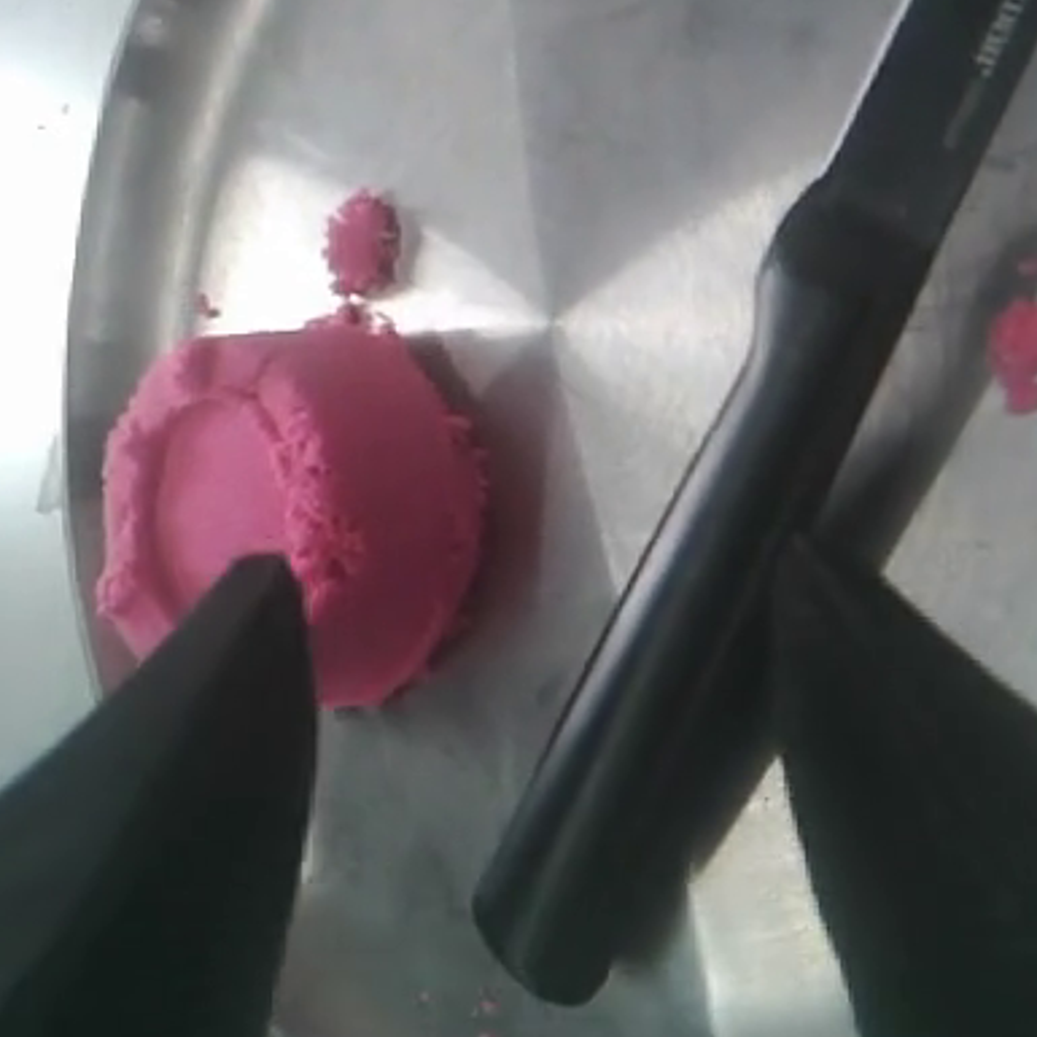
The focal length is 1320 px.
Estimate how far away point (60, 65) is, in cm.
36.5
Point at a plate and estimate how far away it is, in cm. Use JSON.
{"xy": [642, 63], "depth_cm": 22.0}
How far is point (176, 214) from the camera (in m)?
0.293
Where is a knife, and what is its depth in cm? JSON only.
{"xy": [830, 303], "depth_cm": 16.9}
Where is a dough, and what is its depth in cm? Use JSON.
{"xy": [278, 505], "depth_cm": 21.5}
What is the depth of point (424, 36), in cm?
25.5
